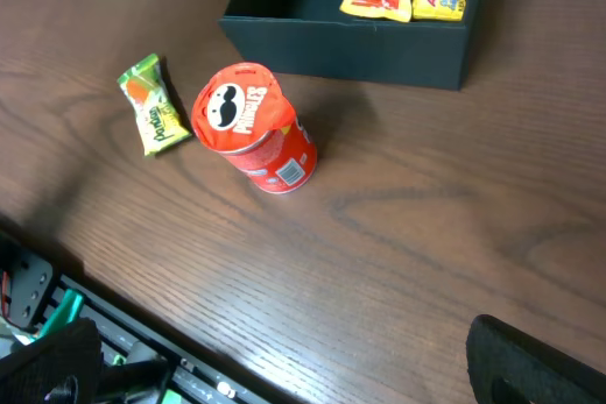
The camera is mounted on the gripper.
Where would you grab the green packet at (140, 82), its left or right side, to pull it out toward the nearest side edge of the image? Left
Would a person facing the camera need to reach to their left to get the green packet at (140, 82)? No
